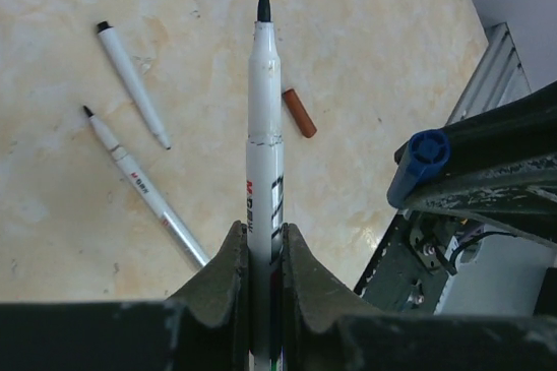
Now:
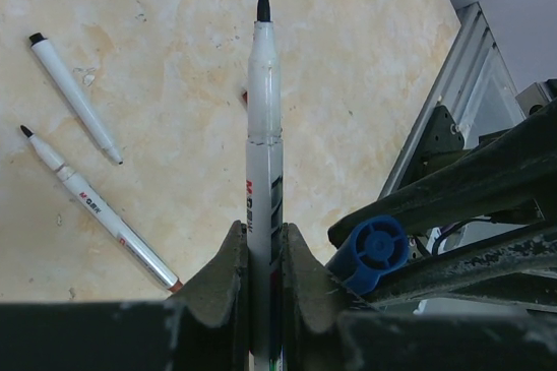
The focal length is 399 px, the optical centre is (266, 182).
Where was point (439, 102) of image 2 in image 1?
[463, 116]
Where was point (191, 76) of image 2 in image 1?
[236, 73]
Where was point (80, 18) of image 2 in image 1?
[142, 10]
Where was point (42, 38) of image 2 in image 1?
[108, 26]
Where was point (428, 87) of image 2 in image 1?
[454, 102]
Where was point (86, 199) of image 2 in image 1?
[137, 180]
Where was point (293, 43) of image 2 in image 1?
[331, 48]
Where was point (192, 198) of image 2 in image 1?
[230, 188]
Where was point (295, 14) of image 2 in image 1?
[334, 21]
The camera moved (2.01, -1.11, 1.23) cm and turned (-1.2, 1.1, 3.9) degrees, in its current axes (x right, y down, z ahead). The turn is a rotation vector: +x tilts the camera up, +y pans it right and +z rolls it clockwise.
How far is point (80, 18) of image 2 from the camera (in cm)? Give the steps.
Same point in image 1: (142, 10)
Lens distortion: small
Corrected for the turn = (142, 10) rotated by (1.2, -1.1, -3.9) degrees = (120, 8)
Shift in x = 120 - 80 = 40 px
Pixels from centre = 120 - 266 = -146 px
Depth = (focal length * move right - pixels from centre * move ahead) / shift = (399 * 2.01 - (-146) * 1.23) / 40 = (801.99 - (-179.58)) / 40 = 981.57 / 40 = 24.5 cm
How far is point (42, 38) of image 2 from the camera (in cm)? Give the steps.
Same point in image 1: (108, 26)
Lens distortion: small
Corrected for the turn = (108, 26) rotated by (1.2, -1.1, -3.9) degrees = (87, 27)
Shift in x = 87 - 42 = 45 px
Pixels from centre = 87 - 266 = -179 px
Depth = (focal length * move right - pixels from centre * move ahead) / shift = (399 * 2.01 - (-179) * 1.23) / 45 = (801.99 - (-220.17)) / 45 = 1022.16 / 45 = 22.7 cm
